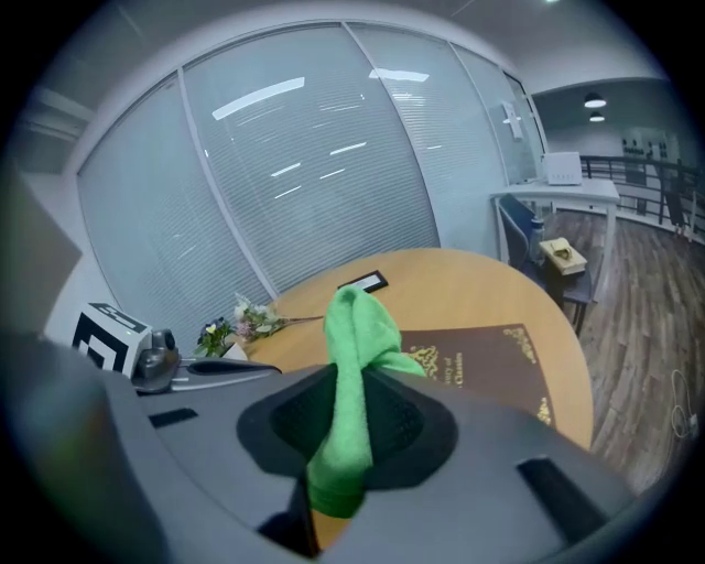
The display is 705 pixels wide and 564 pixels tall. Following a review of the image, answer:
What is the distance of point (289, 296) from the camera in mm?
727

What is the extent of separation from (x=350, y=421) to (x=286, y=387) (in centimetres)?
5.1

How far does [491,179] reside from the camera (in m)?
1.056

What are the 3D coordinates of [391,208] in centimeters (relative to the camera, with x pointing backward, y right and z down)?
(-88.9, 21.2, -43.1)

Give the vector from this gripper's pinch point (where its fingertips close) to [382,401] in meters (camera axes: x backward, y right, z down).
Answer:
(0.028, 0.022, 0.011)

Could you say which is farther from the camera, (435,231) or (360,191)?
(435,231)

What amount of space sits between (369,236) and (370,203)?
18.1 cm

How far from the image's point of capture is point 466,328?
0.623 ft

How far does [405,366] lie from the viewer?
0.344ft

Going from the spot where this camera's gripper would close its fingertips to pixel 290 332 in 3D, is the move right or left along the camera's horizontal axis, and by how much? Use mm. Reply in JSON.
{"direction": "left", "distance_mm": 177}

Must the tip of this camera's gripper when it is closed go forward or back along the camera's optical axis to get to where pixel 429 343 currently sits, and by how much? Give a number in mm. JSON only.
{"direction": "forward", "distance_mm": 91}

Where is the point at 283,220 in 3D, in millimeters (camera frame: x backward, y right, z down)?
(-750, -348, -311)

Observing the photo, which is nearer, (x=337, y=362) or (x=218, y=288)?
(x=337, y=362)

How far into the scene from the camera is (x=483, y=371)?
135 mm

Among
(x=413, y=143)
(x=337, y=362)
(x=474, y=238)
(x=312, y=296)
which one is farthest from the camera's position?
(x=474, y=238)

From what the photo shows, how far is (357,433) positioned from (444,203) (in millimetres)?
1256

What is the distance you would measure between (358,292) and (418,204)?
1.021 meters

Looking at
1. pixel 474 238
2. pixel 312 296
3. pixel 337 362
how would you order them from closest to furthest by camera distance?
pixel 337 362 → pixel 312 296 → pixel 474 238

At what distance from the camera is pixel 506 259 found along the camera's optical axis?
1331 mm

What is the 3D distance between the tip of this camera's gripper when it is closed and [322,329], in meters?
0.311

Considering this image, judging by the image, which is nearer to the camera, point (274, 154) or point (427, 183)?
point (274, 154)

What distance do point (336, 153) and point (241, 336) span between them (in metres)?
0.912

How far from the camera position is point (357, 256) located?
0.915 meters

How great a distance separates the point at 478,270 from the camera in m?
0.356

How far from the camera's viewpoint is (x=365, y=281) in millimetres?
526

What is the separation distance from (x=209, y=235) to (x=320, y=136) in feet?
2.412

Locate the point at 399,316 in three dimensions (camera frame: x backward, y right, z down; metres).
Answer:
(-0.336, 0.093, 0.068)
